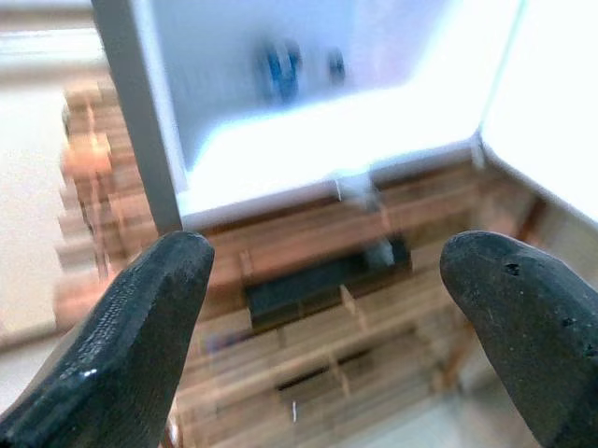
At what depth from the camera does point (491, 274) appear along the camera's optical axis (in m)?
0.082

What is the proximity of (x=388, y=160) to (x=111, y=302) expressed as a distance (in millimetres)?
354

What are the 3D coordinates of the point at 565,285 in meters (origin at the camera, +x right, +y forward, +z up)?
(0.047, 0.068, -0.011)

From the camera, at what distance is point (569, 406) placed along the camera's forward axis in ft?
0.215

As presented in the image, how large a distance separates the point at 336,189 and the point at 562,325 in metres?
0.314

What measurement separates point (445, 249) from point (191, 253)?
0.066 metres

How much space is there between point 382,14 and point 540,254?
1.638 feet

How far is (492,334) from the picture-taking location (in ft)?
0.273

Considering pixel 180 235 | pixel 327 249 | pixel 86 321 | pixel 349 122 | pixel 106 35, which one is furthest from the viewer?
pixel 349 122

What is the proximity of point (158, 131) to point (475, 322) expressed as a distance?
0.802 ft

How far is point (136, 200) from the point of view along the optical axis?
383mm

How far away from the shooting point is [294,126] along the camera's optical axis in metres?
0.458

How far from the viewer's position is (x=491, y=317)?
0.270 ft

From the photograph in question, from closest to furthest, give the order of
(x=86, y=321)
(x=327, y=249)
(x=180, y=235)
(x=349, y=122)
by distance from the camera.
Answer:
1. (x=86, y=321)
2. (x=180, y=235)
3. (x=327, y=249)
4. (x=349, y=122)

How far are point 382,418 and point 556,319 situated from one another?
89.4 cm

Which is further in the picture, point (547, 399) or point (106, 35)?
point (106, 35)

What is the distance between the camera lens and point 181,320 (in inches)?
3.21

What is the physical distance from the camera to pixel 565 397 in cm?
6.6

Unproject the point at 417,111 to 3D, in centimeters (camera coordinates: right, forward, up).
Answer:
(14.4, 47.6, 13.9)

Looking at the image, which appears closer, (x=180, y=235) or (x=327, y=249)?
(x=180, y=235)

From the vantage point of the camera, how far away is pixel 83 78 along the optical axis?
0.577 metres

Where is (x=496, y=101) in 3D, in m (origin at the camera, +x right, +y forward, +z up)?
(0.213, 0.415, 0.133)

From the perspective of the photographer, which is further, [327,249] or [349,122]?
[349,122]
